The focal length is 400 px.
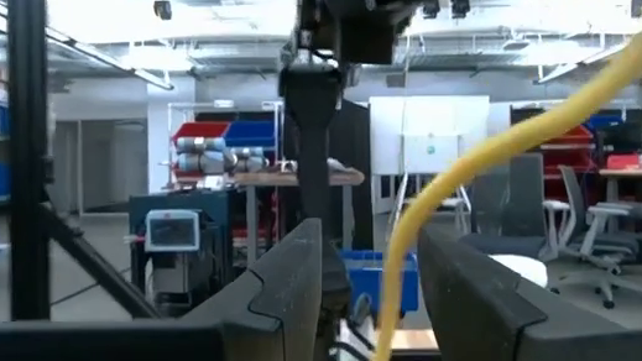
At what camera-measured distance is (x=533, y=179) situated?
2693mm

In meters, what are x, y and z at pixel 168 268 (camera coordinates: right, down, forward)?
(-0.912, 0.530, 2.440)

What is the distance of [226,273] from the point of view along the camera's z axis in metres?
2.454

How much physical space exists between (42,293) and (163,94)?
183.24 inches

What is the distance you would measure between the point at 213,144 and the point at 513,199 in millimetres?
2051

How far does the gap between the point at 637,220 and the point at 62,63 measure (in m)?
6.151

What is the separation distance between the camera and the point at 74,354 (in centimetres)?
3.6

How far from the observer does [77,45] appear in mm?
4370

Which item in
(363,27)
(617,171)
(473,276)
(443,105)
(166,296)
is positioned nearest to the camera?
(473,276)

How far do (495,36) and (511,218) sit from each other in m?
2.669

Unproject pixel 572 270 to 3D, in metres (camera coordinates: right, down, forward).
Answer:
(2.133, 0.761, 3.321)

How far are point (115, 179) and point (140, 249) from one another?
9.396 feet

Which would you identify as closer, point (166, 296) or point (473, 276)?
point (473, 276)

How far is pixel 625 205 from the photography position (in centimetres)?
305.9

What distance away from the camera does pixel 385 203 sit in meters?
4.739

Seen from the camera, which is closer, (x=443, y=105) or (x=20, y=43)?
(x=20, y=43)

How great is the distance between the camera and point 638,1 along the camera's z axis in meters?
3.859

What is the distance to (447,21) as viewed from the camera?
14.018ft

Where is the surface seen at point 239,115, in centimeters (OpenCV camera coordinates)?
(-89.8, -72.0, 444.1)

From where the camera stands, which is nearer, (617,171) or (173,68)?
(617,171)

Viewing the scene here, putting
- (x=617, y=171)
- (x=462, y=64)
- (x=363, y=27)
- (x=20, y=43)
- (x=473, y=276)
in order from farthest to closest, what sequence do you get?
(x=462, y=64), (x=617, y=171), (x=20, y=43), (x=363, y=27), (x=473, y=276)

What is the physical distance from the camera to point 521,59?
4566mm

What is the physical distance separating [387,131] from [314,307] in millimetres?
4285
